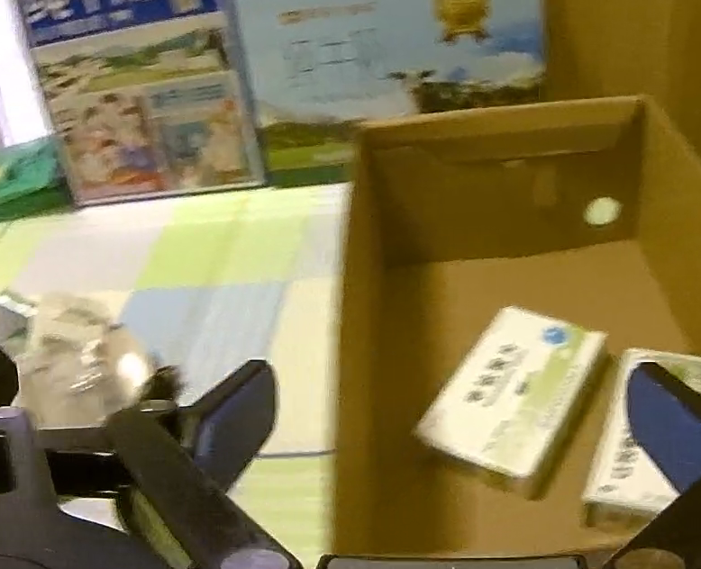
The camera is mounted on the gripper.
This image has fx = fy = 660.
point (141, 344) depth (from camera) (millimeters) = 519
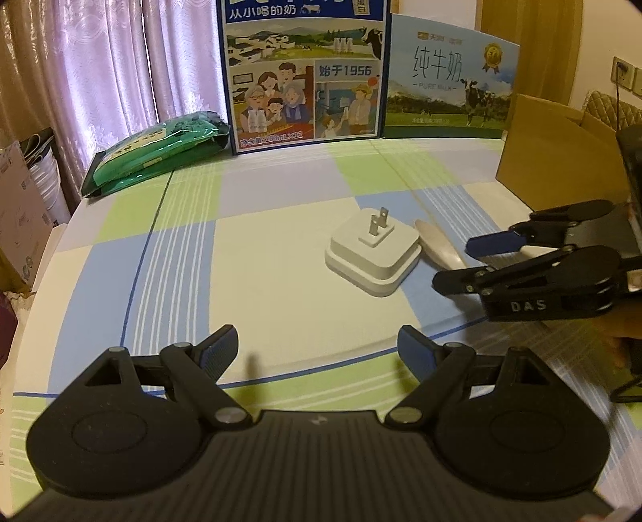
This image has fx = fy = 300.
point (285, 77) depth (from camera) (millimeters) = 336
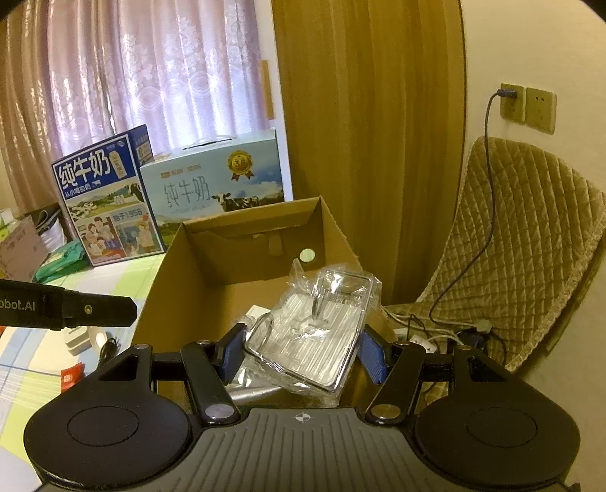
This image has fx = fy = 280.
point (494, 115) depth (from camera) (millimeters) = 519
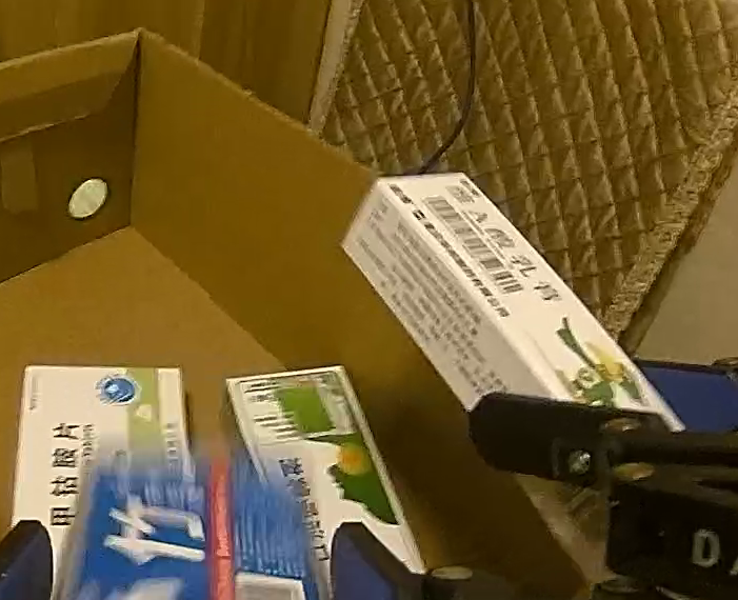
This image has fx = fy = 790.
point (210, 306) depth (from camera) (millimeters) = 426
